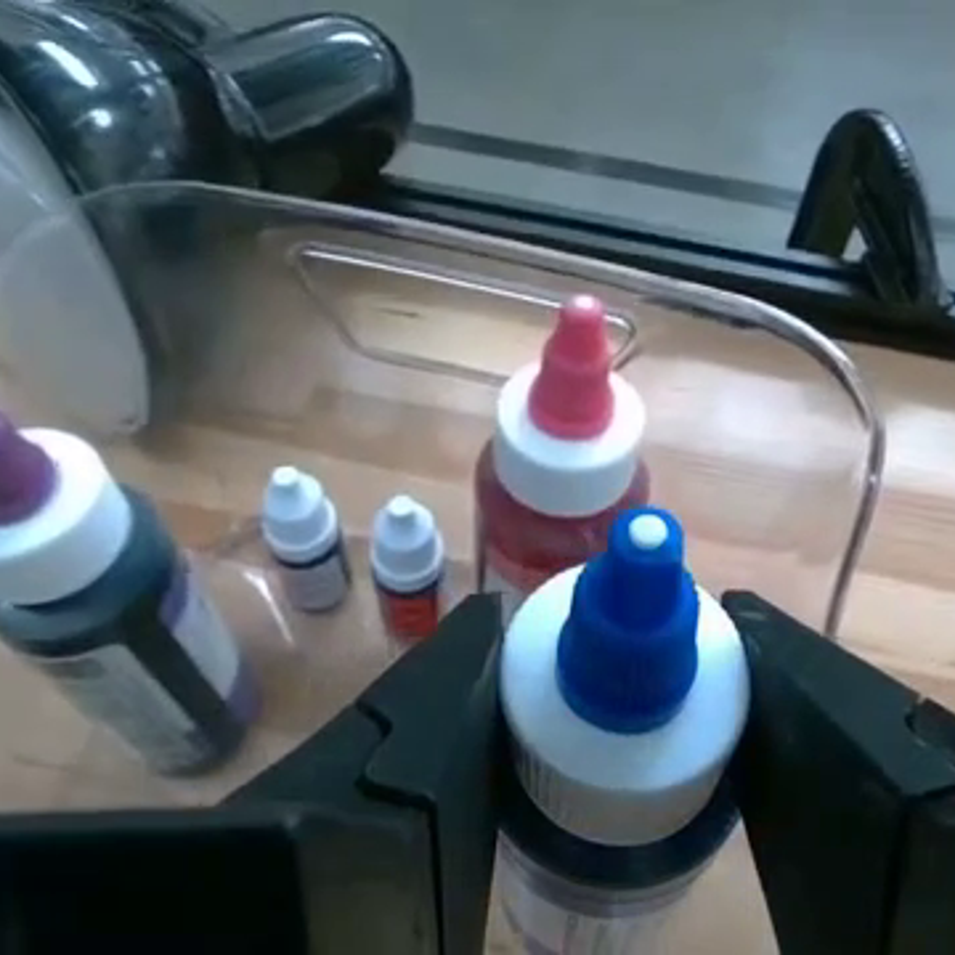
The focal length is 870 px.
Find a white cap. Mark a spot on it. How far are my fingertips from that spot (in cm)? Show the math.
Where the fingertips would meet: at (624, 630), depth ≈ 10.9 cm
White cap: at (407, 547), depth ≈ 20.9 cm
Forward = object depth - fingertip depth = 20.9 - 10.9 = 10.0 cm
Right of the fingertips ≈ -4.3 cm
Down from the fingertips ≈ -0.3 cm
Distance = sqrt(forward^2 + right^2 + down^2) = sqrt(10.0^2 + (-4.3)^2 + (-0.3)^2) = 10.9 cm
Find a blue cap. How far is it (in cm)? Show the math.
Position in the image: (632, 627)
Opposite edges: (569, 619), (696, 619)
Size in the image = 696 - 569 = 127 px
Actual size ≈ 1.2 cm
Depth = focal length * actual size / size in the image = 870 * 1.2 / 127 = 8.2 cm
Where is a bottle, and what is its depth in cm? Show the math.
Position in the image: (88, 598)
Opposite edges: (5, 640), (142, 496)
Size in the image = sqrt((142 - 5)^2 + (640 - 496)^2) = 199 px
Actual size ≈ 3.3 cm
Depth = focal length * actual size / size in the image = 870 * 3.3 / 199 = 14.4 cm
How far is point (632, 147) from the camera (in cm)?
181.7
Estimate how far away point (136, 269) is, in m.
0.20
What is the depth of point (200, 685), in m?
0.19
